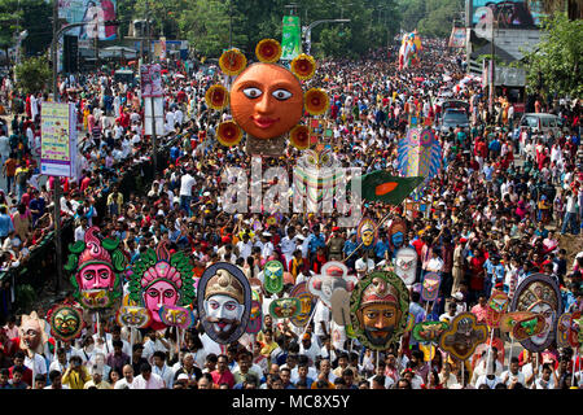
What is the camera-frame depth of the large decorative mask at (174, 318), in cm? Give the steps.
Edges: (158, 314), (193, 318)
Physical size across the view: about 38.3 cm
Size in pixels = sqrt((193 - 158)^2 + (318 - 314)^2) = 35 px
Focal length: about 910 px
Depth = focal length * physical size / size in pixels = 910 * 38.3 / 35 = 995.8 cm
